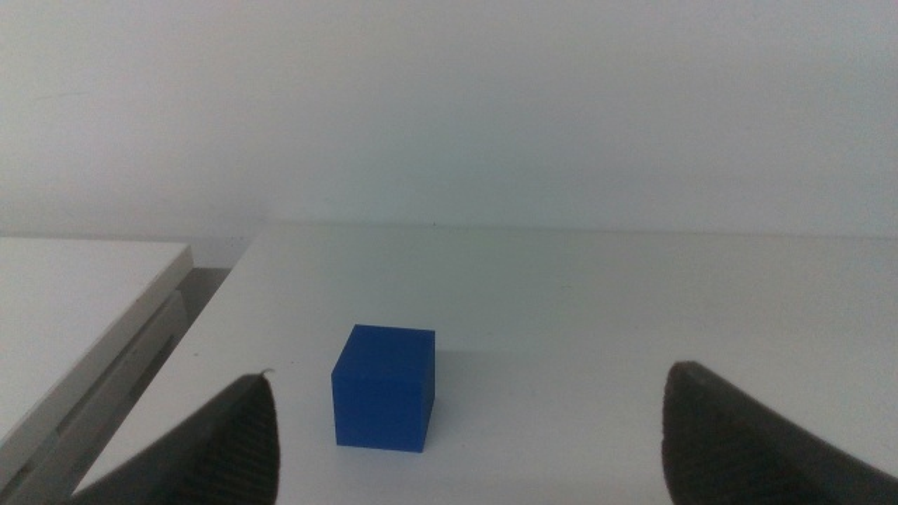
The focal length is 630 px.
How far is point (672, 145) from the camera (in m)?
0.600
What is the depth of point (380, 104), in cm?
59.5
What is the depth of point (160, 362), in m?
0.554
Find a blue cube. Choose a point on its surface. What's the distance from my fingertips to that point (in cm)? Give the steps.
Where the fingertips would meet: pixel (475, 408), depth ≈ 11.9 cm
Blue cube: pixel (382, 376), depth ≈ 34.1 cm
Ahead = object depth − fingertip depth = 34.1 − 11.9 = 22.2 cm
Right of the fingertips ≈ -4.3 cm
Down from the fingertips ≈ 3.6 cm
Distance = √(ahead² + right² + down²) = √(22.2² + (-4.3)² + 3.6²) = 22.9 cm
